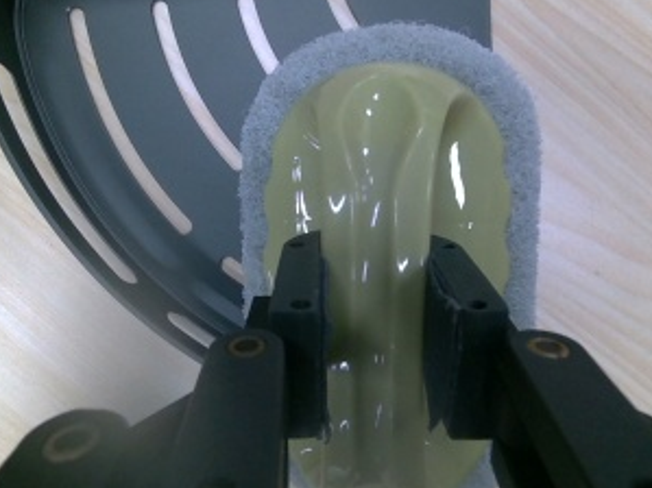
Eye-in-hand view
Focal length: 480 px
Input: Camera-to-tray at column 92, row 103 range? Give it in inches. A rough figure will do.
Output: 9
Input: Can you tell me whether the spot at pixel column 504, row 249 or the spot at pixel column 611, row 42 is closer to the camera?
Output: spot at pixel column 504, row 249
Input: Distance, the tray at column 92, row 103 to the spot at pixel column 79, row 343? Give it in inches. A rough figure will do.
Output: 5
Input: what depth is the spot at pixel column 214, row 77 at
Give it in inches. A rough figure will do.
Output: 9
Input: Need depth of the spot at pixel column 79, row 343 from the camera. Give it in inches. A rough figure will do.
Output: 9
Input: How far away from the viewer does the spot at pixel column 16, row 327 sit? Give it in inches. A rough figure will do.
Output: 9
